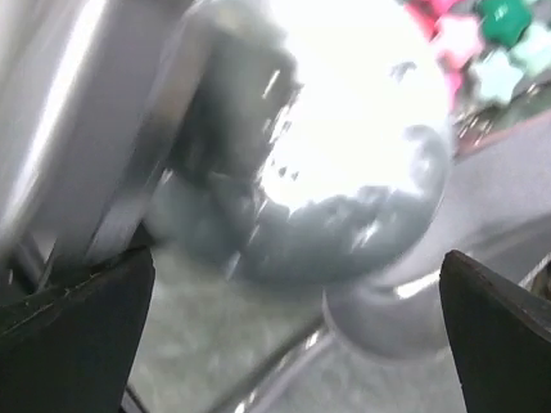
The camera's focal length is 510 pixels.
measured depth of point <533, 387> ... 8.3cm
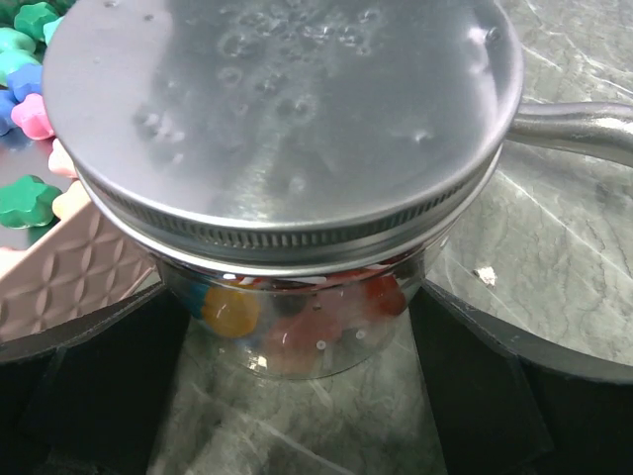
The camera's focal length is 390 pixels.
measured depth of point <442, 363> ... 11.0cm
